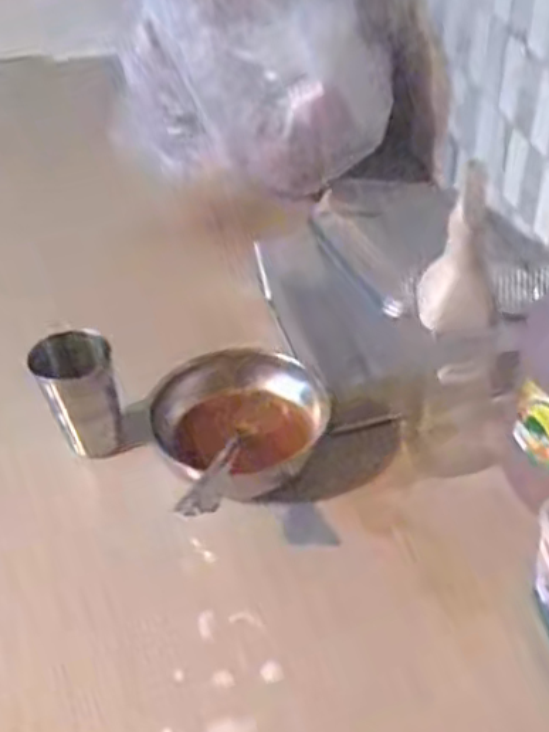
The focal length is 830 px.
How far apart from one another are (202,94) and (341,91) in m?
0.188

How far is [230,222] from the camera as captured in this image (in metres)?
1.065

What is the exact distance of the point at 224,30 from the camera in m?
0.943

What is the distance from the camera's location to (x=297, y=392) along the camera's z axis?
742 mm

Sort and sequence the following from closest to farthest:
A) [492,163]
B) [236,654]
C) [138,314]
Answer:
1. [236,654]
2. [492,163]
3. [138,314]

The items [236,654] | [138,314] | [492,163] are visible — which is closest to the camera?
[236,654]

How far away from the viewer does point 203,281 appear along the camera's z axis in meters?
1.064

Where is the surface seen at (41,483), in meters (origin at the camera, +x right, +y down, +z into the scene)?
(-0.353, 0.188, 1.324)

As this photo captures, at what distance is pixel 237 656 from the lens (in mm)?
600

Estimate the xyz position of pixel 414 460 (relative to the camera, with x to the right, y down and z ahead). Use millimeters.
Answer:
(124, 84, 720)

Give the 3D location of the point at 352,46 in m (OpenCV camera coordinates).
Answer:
(0.096, -0.359, 1.034)

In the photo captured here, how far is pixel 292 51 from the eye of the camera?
939mm

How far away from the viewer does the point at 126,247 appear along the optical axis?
1075 millimetres

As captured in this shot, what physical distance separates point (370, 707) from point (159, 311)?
2.147 feet

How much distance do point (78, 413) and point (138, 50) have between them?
0.453 metres

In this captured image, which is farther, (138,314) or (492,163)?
(138,314)

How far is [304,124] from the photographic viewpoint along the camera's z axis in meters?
0.982

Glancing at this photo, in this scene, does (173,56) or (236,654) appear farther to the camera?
(173,56)

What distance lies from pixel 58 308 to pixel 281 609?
0.621m

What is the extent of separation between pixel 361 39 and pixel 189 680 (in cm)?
76.6

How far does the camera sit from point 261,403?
752mm

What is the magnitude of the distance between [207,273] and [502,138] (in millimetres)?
384
